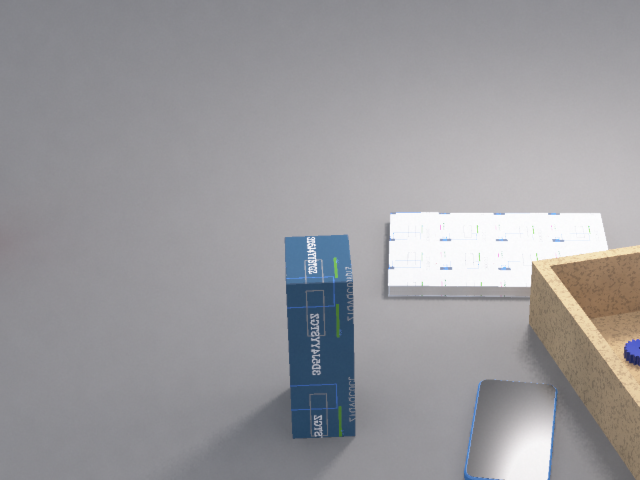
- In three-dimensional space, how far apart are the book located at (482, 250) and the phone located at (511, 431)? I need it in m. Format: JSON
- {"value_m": 0.33}
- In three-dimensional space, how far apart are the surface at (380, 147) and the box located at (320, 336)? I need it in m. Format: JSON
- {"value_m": 0.63}
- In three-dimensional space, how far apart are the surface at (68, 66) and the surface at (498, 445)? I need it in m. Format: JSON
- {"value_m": 1.08}
